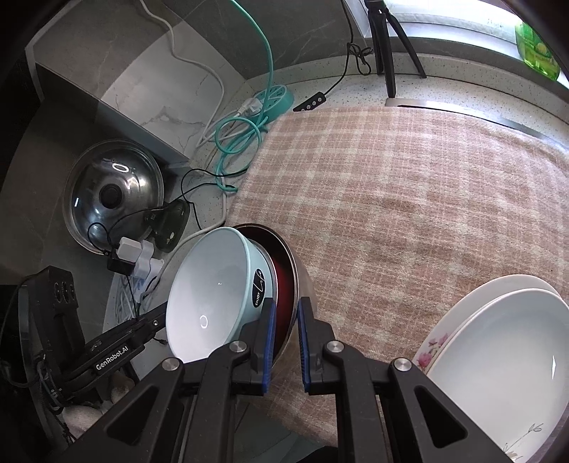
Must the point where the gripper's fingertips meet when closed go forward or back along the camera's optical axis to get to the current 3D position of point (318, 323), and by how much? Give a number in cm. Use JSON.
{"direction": "back", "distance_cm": 3.3}

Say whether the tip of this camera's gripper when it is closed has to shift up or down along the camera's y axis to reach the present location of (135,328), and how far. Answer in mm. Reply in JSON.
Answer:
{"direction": "down", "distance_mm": 31}

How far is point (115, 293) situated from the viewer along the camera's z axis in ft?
1.74

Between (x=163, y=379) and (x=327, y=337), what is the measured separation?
6.6 centimetres

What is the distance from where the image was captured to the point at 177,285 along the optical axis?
0.17 metres

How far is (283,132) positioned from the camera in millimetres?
329

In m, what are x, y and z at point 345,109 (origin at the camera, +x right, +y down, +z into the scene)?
(0.092, -0.212, 0.281)

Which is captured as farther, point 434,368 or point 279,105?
point 279,105

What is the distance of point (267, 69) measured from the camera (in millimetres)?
427

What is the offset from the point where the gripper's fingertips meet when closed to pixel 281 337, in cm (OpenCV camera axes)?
(-0.4, 1.8, -0.5)

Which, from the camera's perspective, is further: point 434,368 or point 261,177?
point 261,177

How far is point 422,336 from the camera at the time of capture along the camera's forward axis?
158 mm

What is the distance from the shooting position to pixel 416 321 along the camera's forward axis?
0.17m

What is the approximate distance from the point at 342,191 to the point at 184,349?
22.6 cm

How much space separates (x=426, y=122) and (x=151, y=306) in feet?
2.08

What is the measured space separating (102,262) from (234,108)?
0.61 meters

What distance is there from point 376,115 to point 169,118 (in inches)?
16.49

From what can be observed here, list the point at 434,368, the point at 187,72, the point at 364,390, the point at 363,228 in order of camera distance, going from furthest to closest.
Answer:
the point at 187,72, the point at 363,228, the point at 434,368, the point at 364,390

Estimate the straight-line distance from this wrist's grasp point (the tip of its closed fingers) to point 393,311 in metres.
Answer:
0.11

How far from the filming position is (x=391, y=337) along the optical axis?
0.17 meters

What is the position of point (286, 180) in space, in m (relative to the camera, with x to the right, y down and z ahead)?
(0.000, -0.091, 0.291)

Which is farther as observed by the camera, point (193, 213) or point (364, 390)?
point (193, 213)

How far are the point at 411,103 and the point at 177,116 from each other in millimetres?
477

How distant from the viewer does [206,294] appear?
0.17m

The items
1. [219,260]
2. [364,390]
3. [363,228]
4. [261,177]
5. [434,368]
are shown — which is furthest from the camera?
[261,177]

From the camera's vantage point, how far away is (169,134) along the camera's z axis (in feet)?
1.29

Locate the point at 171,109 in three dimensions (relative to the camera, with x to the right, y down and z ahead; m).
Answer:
(-0.257, -0.308, 0.371)
